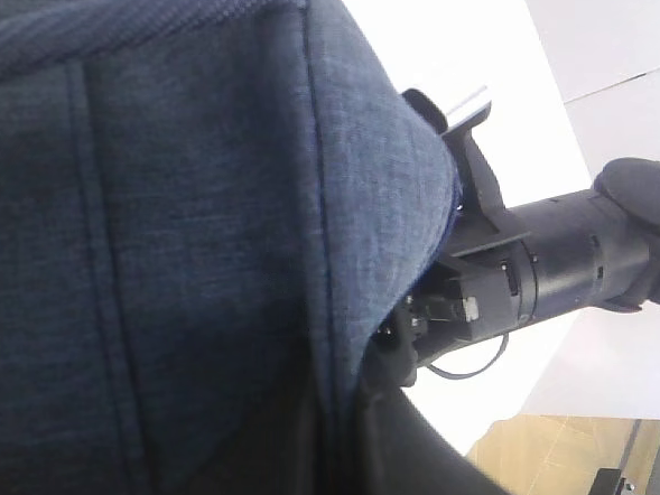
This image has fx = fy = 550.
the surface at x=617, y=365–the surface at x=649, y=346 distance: 8.5 cm.
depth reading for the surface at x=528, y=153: 67.2 cm.
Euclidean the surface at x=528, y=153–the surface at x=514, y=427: 95.0 cm.
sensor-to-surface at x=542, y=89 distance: 71.6 cm.
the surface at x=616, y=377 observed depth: 103.9 cm.
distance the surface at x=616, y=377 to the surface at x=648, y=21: 63.2 cm.
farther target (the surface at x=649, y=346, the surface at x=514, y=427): The surface at x=514, y=427.
